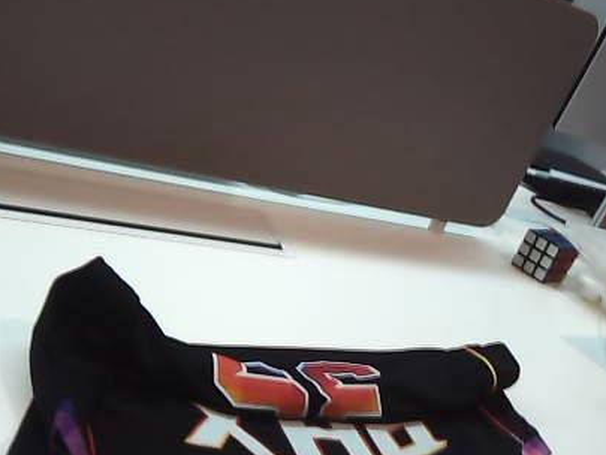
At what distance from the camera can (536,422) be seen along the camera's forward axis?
621mm

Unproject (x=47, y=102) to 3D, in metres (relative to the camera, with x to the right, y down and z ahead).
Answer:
(-0.269, -0.131, 0.715)

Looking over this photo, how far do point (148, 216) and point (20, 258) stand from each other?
178mm

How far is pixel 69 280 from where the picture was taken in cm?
45.2

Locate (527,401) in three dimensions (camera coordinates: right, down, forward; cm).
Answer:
(21.4, 16.7, 65.1)

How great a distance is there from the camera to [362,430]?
50.4 centimetres

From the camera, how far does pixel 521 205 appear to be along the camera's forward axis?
1358 millimetres

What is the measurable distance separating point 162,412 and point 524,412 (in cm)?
36.0

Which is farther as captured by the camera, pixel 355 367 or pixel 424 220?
pixel 424 220

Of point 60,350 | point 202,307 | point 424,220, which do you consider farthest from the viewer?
point 424,220

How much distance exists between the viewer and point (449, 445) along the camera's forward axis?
52.3 centimetres

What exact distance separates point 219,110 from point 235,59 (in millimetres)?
61

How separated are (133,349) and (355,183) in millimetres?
516

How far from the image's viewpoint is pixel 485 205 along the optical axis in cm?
102.4

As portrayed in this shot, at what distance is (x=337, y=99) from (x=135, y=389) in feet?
1.639

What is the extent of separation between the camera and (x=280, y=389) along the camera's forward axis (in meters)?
0.474

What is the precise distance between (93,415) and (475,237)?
2.553 ft

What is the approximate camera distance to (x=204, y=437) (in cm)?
42.0

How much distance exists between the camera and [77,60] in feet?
2.311

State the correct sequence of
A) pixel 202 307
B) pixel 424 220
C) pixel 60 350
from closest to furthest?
pixel 60 350 < pixel 202 307 < pixel 424 220

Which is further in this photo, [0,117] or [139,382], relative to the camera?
[0,117]

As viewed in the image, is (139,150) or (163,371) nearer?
(163,371)

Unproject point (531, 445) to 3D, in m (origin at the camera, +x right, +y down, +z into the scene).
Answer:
(0.189, 0.180, 0.562)
